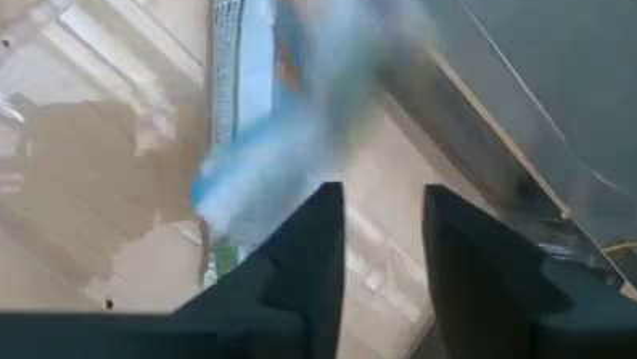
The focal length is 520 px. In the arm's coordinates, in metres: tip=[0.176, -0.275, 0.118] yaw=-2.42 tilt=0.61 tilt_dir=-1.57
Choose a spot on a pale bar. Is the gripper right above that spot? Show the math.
Pale bar: pixel (230, 60)
Where the gripper would land: (245, 193)
Gap right in the image ≈ -0.008 m
Gap up in the image ≈ 0.052 m
Image right, in the arm's axes = (cos(yaw), sin(yaw)) = (cos(-2.42), sin(-2.42)) = (-0.751, -0.661)
Image up, in the arm's axes = (-sin(yaw), cos(yaw)) = (0.661, -0.751)
Move = gap right × image right + gap up × image up = -0.008 × (-0.751, -0.661) + 0.052 × (0.661, -0.751) = (0.040, -0.034) m
Goal = tip + move = (0.176, -0.275) + (0.040, -0.034) = (0.216, -0.309) m
Length of the move = √(0.040² + (-0.034)²) = 0.052 m
Lined up (within 0.02 m)? 0.052 ≥ 0.02, so no
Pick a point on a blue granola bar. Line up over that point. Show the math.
Blue granola bar: pixel (256, 168)
Where the gripper would land: (245, 193)
Gap right in the image ≈ 0.003 m
Gap up in the image ≈ 0.009 m
Image right, in the arm's axes = (cos(yaw), sin(yaw)) = (cos(-2.42), sin(-2.42)) = (-0.751, -0.661)
Image up, in the arm's axes = (-sin(yaw), cos(yaw)) = (0.661, -0.751)
Move = gap right × image right + gap up × image up = 0.003 × (-0.751, -0.661) + 0.009 × (0.661, -0.751) = (0.004, -0.009) m
Goal = tip + move = (0.176, -0.275) + (0.004, -0.009) = (0.180, -0.284) m
Length of the move = √(0.004² + (-0.009)²) = 0.010 m
Already lined up (within 0.02 m)? 0.010 < 0.02, so yes
